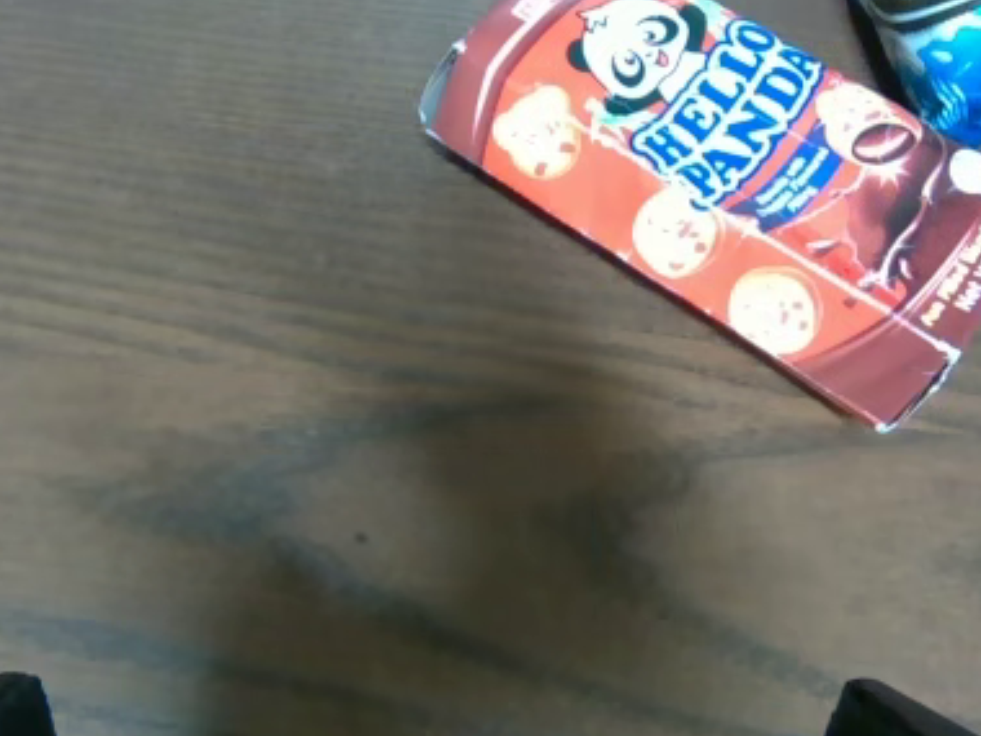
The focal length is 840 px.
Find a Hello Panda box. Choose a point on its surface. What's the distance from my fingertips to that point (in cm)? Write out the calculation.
Where the fingertips would meet: pixel (425, 723), depth: about 9.5 cm
Hello Panda box: pixel (773, 192), depth: about 19.7 cm
Ahead = object depth - fingertip depth = 19.7 - 9.5 = 10.2 cm
Right of the fingertips: about 8.1 cm
Down from the fingertips: about -8.9 cm
Distance = sqrt(ahead^2 + right^2 + down^2) = sqrt(10.2^2 + 8.1^2 + (-8.9)^2) = 15.8 cm
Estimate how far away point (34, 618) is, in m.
0.193
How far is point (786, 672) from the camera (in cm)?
19.5
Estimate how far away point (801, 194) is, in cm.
19.7
